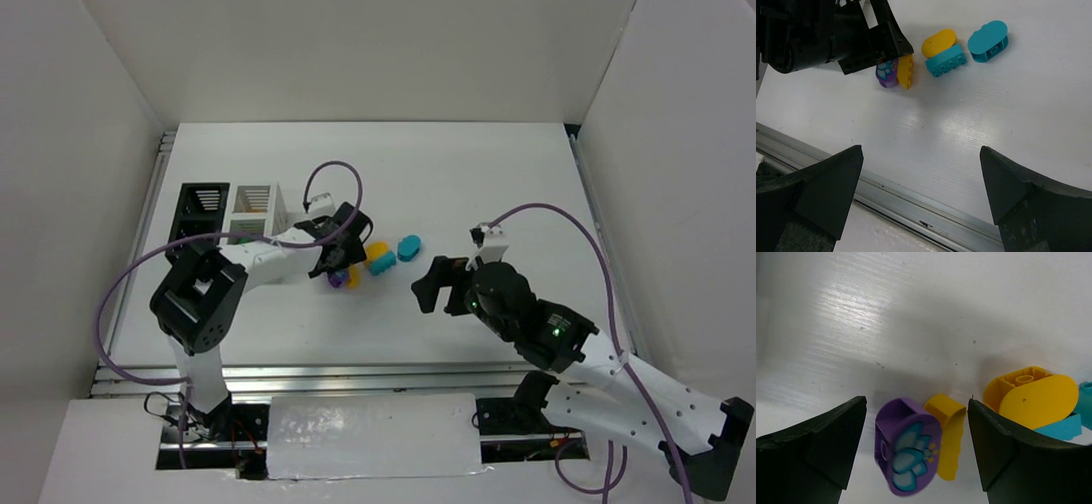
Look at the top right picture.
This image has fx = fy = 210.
Question: What's the sideways correction so the jaws line up with the teal rectangular studded brick seen at 946,60?
[A] 33 millimetres left
[B] 33 millimetres right
Answer: B

Question: What's the distance from the claw tips to the teal rounded brick seen at 988,41?
[A] 345 millimetres
[B] 236 millimetres
Answer: B

Question: What's the remaining forward stroke to the teal rectangular studded brick seen at 946,60?
[A] 212 millimetres
[B] 112 millimetres
[C] 402 millimetres
[D] 763 millimetres
Answer: A

